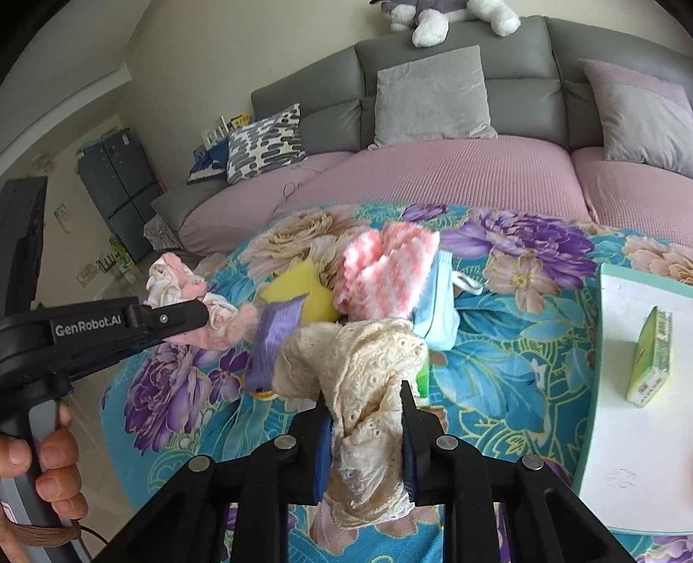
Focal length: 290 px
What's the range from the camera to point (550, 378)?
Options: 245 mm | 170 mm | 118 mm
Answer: 170 mm
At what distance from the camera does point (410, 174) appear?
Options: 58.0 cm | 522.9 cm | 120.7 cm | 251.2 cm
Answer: 58.0 cm
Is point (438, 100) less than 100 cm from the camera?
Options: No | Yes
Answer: Yes
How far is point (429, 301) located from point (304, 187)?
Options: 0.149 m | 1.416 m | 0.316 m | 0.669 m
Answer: 0.669 m
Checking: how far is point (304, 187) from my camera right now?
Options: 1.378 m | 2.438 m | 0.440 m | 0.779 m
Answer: 0.779 m
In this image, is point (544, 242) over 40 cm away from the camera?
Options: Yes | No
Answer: No
